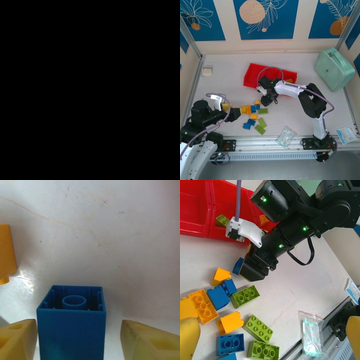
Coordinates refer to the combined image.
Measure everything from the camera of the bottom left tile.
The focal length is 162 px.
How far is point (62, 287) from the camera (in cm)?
10.0
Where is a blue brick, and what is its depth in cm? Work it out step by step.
Pixel: (71, 335)
Edges: (37, 326), (105, 326)
Apparent size = 105 − 37 = 68 px
Actual size ≈ 3.2 cm
Depth = focal length × actual size / apparent size = 162 × 3.2 / 68 = 7.6 cm
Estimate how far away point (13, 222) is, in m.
0.096
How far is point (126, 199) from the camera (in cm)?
8.7
